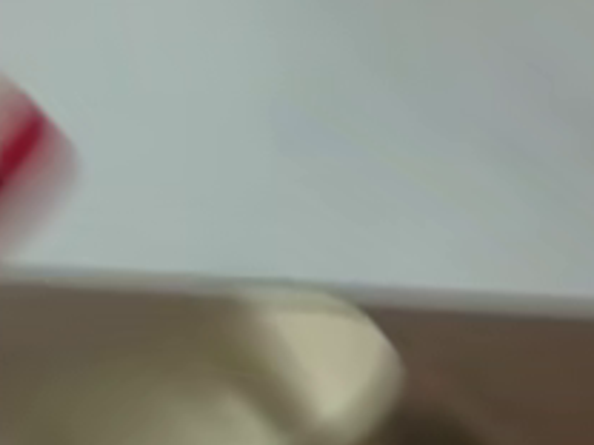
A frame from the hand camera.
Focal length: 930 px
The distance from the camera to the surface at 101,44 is 76.4 centimetres.
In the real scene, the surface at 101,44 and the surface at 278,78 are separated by 16.0 centimetres, point to point.
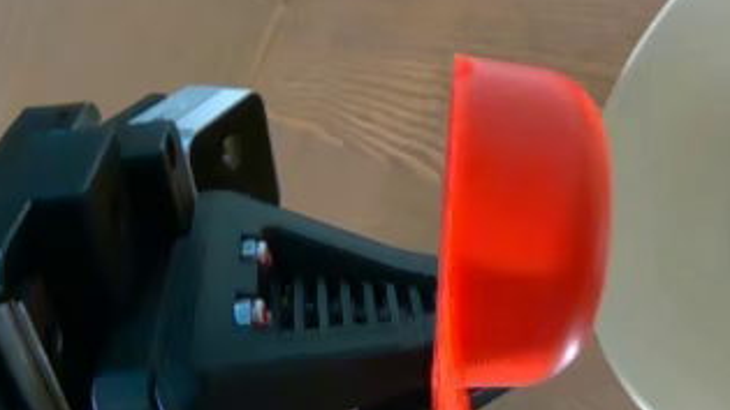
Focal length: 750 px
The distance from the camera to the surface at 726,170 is 24.3 centimetres.
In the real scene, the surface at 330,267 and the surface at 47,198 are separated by 5.4 centimetres, point to point.
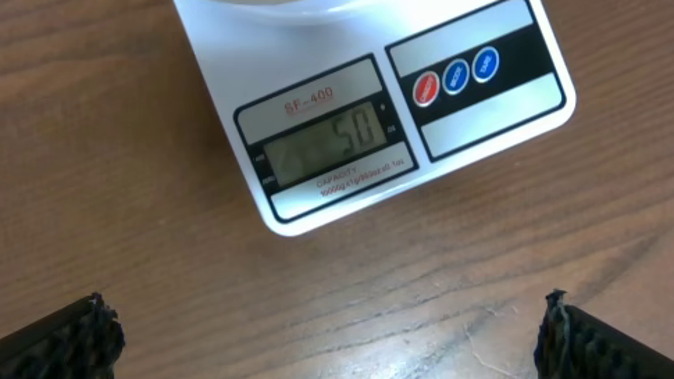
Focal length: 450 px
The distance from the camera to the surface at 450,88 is 19.8 centimetres.
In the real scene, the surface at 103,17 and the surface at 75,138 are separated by 6.2 centimetres, point to point.
